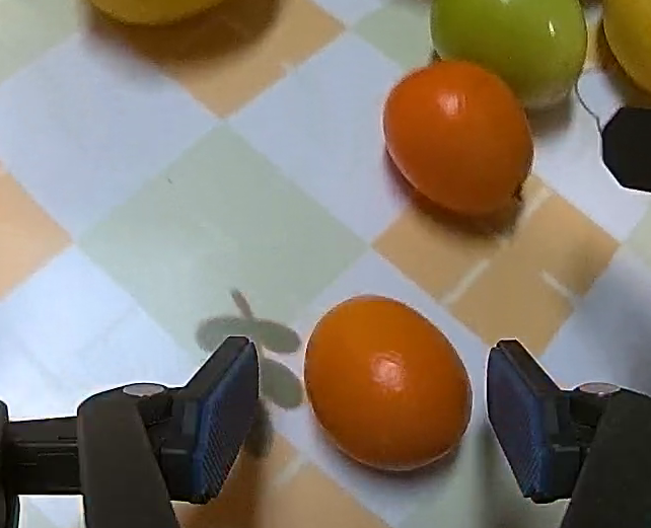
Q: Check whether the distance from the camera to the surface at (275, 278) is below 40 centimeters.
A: Yes.
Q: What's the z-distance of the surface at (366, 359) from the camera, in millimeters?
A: About 156 millimeters.
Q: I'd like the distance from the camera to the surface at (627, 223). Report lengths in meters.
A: About 0.228 meters.
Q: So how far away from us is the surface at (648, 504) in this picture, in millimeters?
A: About 75 millimeters.
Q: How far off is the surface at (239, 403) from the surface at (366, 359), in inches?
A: About 1.2 inches.
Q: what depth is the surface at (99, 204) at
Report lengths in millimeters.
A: About 201 millimeters.
